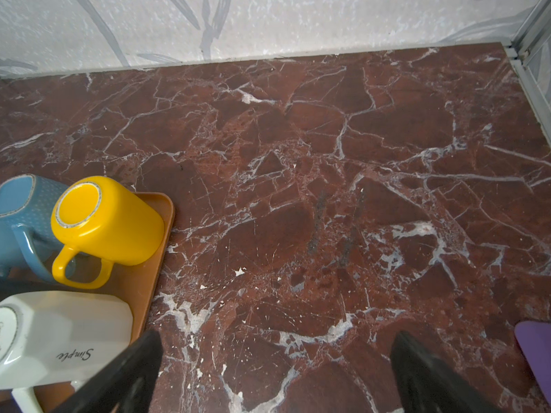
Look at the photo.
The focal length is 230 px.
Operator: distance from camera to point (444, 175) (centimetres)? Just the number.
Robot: 31.9
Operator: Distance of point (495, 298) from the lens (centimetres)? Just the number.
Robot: 25.3
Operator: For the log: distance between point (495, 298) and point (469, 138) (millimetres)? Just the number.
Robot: 207
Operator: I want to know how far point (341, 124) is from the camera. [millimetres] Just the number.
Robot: 375
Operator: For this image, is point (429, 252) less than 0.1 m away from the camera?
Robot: No
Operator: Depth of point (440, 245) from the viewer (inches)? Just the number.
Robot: 11.1
